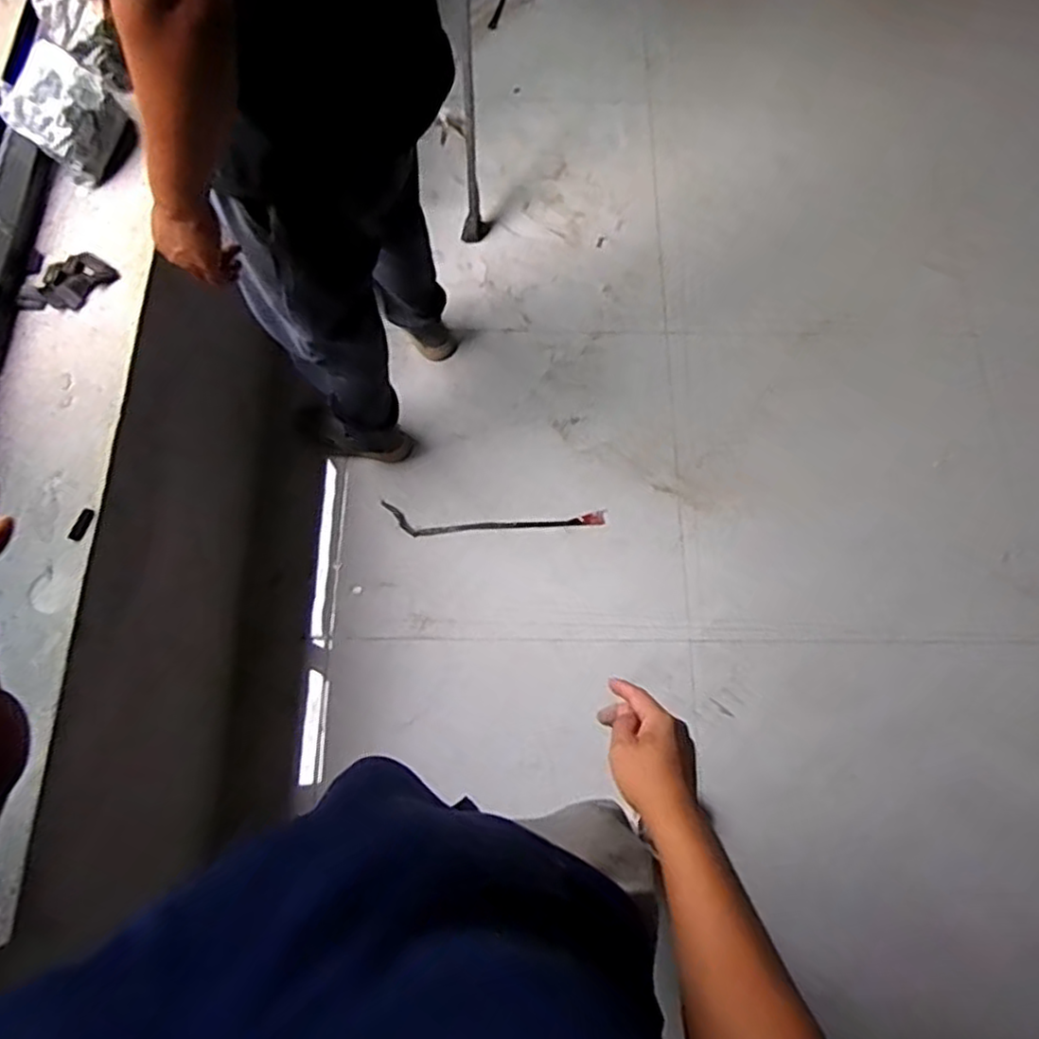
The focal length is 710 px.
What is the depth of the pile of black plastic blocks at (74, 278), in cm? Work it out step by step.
Edges: (22, 311), (95, 254)
Real size ~ 15.1 cm
Size in pixels = sqrt((95 - 22)**2 + (311 - 254)**2) = 93 px
Distance from the camera = focal length * real size / size in pixels = 710 * 15.1 / 93 = 115.3 cm
